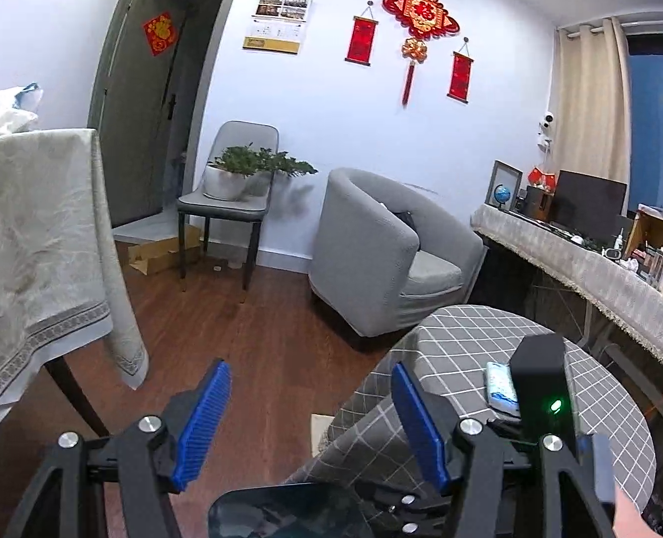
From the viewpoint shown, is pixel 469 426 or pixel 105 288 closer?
pixel 469 426

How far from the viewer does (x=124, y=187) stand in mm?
1905

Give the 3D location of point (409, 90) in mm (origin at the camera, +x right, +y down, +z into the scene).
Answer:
(458, -1023, 1492)

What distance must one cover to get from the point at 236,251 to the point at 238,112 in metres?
0.820

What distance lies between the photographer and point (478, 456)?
6.3cm

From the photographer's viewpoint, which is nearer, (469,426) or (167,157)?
(469,426)

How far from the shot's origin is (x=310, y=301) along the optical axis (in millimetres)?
1523

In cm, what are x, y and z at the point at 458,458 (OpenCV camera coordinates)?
(3.6, 5.1, 6.7)

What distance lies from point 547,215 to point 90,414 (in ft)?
7.708

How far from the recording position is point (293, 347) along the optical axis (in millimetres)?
1138

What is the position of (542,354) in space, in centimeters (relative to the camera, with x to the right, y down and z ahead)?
(9.4, 3.6, 10.8)

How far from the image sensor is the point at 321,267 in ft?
4.403

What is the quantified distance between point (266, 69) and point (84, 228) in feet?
5.058

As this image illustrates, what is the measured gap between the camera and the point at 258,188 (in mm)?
1493

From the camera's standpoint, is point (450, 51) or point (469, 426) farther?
point (450, 51)

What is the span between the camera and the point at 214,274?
60.89 inches

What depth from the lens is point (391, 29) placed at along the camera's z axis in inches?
52.86

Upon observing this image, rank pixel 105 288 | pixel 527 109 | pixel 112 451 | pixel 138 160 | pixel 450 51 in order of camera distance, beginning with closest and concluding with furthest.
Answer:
pixel 112 451 → pixel 105 288 → pixel 450 51 → pixel 527 109 → pixel 138 160

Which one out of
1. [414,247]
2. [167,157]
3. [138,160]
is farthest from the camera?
[167,157]

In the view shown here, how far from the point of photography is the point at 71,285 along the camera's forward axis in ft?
0.913

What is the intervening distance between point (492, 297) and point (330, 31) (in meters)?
1.842

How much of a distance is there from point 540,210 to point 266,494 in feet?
6.696

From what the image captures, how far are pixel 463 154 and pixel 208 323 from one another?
1.677 meters
